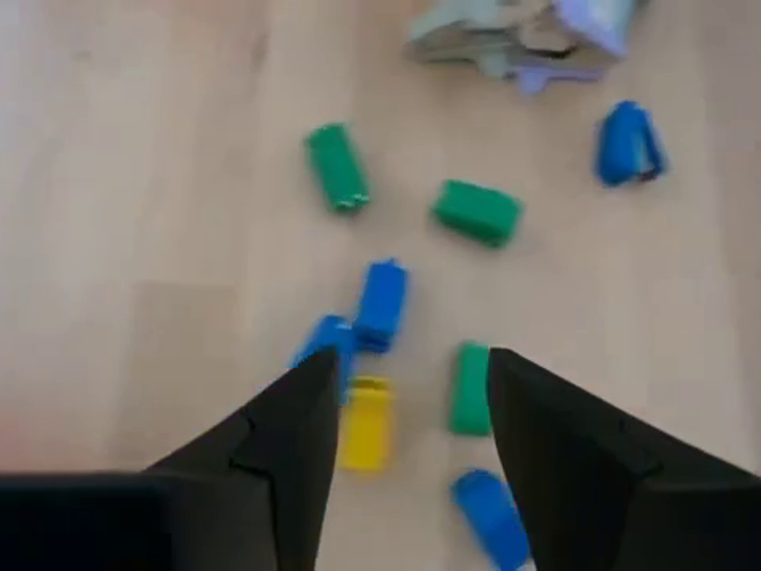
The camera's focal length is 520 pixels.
Depth-wise, along the approach, the green stapler lies in front of the fingers by 88 mm.
Relative to my fingers, the green stapler is on my right.
Seen from the hand camera, aiming at the green stapler calls for a shift down.
